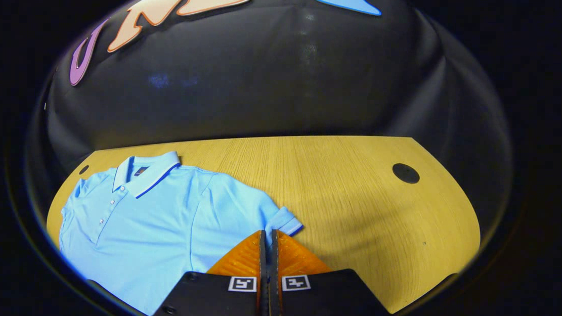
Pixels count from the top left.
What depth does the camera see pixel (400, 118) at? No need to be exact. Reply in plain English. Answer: The depth of pixel (400, 118) is 35 cm.
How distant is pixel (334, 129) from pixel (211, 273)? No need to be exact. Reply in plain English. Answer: A string stretched from pixel (211, 273) to pixel (334, 129) would measure 37 cm.
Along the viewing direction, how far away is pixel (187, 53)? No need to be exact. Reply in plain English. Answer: The range from the camera to pixel (187, 53) is 21 cm.
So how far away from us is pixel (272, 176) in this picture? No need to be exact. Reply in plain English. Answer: From the viewpoint of this photo, pixel (272, 176) is 23 cm away.
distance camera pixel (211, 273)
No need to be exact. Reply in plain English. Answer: Measured from the camera, pixel (211, 273) is 6 cm away.
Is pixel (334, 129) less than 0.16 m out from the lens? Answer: no
